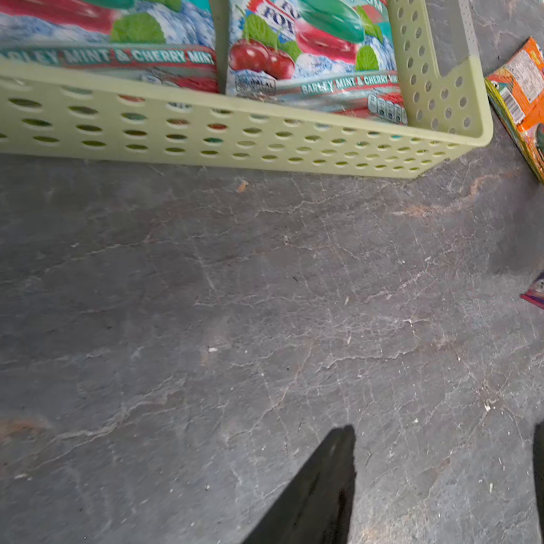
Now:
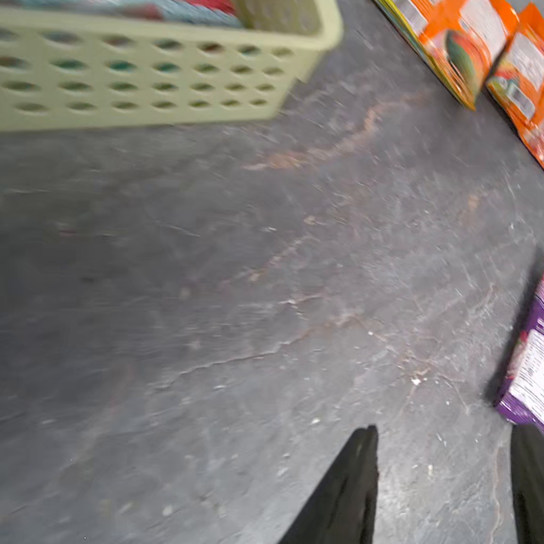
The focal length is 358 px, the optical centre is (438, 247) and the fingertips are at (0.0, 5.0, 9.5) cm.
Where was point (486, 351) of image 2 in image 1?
[541, 396]
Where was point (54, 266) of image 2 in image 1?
[278, 265]
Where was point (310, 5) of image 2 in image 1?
[474, 113]
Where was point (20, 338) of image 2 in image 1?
[255, 311]
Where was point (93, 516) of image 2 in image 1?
[279, 451]
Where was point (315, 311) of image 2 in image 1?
[424, 332]
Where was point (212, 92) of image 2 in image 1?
[392, 161]
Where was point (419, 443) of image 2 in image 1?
[485, 462]
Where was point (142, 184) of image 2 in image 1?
[332, 215]
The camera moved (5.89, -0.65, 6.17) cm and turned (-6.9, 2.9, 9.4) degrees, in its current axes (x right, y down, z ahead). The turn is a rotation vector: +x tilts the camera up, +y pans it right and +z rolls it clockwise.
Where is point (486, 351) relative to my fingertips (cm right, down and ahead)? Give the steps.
In image 1: (541, 396)
Lens distortion: small
Without the rotation = (541, 396) rotated by (6.9, -2.9, -9.4) degrees = (536, 330)
Disparity in x = 536 − 486 = 50 px
Pixels from centre = 536 − 438 = 98 px
Depth = (focal length × move right − pixels from centre × move ahead) ÷ disparity = (358 × 5.89 − 98 × 6.17) ÷ 50 = (2108.62 − 604.66) ÷ 50 = 1503.96 ÷ 50 = 30.1 cm
Right of the camera ≈ 4.0 cm
Down from the camera ≈ 8.2 cm
Offset = (right, down, depth) − fingertips = (4.0, 8.2, 30.1) − (0.0, 5.0, 9.5) = (4.0, 3.2, 20.6) cm
Between the fingers? no
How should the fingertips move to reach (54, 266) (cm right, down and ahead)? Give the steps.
In image 1: (278, 265)
Lens distortion: small
Without the rotation = (278, 265) rotated by (6.9, -2.9, -9.4) degrees = (258, 250)
Disparity in x = 258 − 54 = 204 px
Pixels from centre = 258 − 438 = -180 px
Depth = (focal length × move right − pixels from centre × move ahead) ÷ disparity = (358 × 5.89 − (-180) × 6.17) ÷ 204 = (2108.62 − (-1110.6)) ÷ 204 = 3219.22 ÷ 204 = 15.8 cm
Right of the camera ≈ -17.1 cm
Down from the camera ≈ 0.8 cm
Offset = (right, down, depth) − fingertips = (-17.1, 0.8, 15.8) − (0.0, 5.0, 9.5) = (-17.1, -4.2, 6.3) cm
Between the fingers? no
